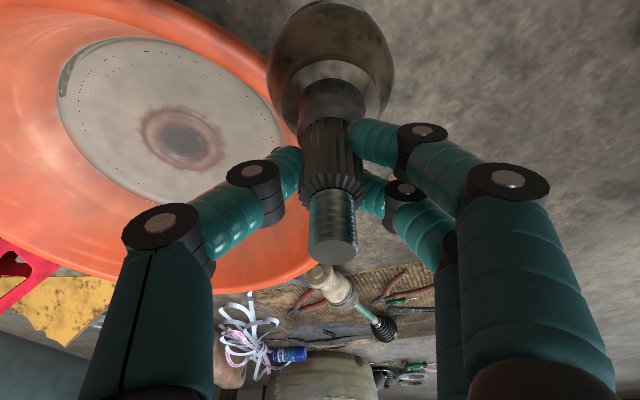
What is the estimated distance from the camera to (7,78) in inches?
12.33

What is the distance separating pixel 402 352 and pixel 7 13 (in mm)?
1387

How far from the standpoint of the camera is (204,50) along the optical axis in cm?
21.5

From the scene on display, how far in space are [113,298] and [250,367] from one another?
1.601 meters

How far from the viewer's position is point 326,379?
3.721ft

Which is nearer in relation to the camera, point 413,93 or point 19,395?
point 413,93

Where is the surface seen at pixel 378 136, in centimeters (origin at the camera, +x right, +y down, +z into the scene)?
(2.0, -2.2, 10.6)

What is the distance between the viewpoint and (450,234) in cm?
9.2

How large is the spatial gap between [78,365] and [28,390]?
0.191 metres

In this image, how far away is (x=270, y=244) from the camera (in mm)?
493

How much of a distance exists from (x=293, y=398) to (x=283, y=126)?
3.548ft

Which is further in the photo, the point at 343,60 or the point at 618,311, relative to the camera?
the point at 618,311

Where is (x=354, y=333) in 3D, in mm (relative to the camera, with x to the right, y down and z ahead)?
(119, 460, 1057)

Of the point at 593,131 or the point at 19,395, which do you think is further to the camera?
the point at 19,395

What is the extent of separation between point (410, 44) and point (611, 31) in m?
0.214

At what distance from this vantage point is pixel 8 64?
29.9 centimetres

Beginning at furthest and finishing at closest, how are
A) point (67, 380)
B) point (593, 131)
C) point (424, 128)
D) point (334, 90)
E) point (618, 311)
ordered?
1. point (67, 380)
2. point (618, 311)
3. point (593, 131)
4. point (334, 90)
5. point (424, 128)

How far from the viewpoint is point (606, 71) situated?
0.364 m

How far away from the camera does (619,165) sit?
47.6 cm

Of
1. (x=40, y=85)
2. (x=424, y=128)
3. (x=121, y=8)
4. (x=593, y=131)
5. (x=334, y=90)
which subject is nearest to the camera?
(x=424, y=128)

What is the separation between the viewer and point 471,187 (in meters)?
0.074

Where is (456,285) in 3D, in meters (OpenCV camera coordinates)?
(0.035, 0.022, 0.078)

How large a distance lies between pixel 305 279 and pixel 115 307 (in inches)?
28.69
